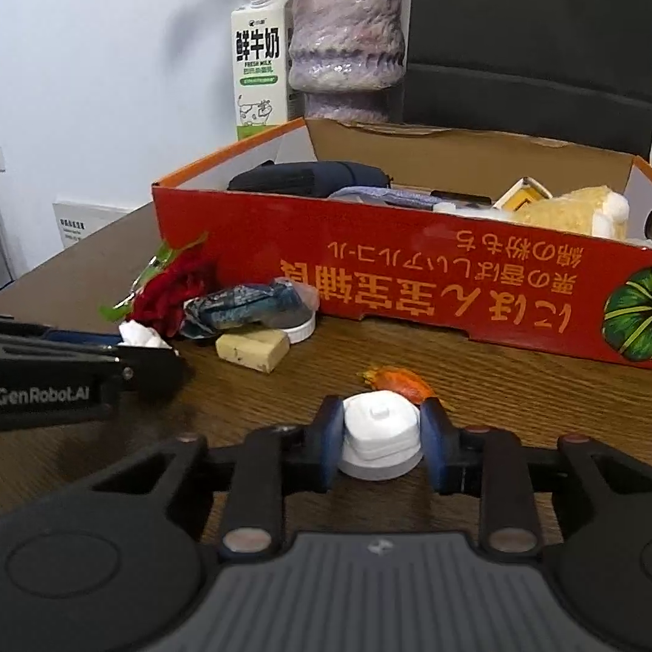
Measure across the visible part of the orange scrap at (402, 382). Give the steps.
Real size ≈ 3.3 cm
Endpoints: (366, 370), (436, 395)
Size in pixels = √((436 − 366)² + (395 − 370)²) = 74 px
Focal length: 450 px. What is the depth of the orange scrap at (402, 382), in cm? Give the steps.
Depth = focal length × real size ÷ size in pixels = 450 × 3.3 ÷ 74 = 20.1 cm
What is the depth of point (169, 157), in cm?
74.0
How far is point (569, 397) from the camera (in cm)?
20.0
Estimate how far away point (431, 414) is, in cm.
12.1
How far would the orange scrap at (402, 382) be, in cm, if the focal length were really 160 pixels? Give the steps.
Depth = focal length × real size ÷ size in pixels = 160 × 3.3 ÷ 74 = 7.1 cm
